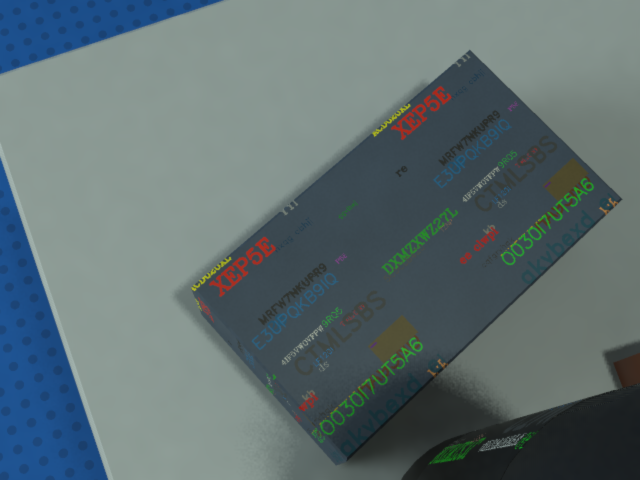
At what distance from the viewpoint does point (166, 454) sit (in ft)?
1.057

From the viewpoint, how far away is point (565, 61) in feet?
1.215

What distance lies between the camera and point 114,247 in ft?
1.118

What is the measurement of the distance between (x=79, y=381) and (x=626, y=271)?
206 mm

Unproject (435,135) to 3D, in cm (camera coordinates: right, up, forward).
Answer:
(3.8, 3.5, 30.6)

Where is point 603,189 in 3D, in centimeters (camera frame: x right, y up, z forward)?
(9.4, 1.7, 30.4)

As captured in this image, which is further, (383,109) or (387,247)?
(383,109)

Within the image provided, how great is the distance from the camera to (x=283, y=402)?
314mm

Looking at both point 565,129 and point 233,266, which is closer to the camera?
point 233,266

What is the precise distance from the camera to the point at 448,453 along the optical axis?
0.267 metres

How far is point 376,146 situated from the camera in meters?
0.304

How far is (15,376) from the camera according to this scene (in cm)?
101.9

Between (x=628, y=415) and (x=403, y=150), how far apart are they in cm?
17.2

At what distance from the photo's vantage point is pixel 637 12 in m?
0.378

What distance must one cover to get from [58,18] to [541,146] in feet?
3.115

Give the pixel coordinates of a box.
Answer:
(402, 255)

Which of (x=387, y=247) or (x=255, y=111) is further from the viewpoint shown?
(x=255, y=111)

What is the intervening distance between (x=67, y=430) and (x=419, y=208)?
80.2cm
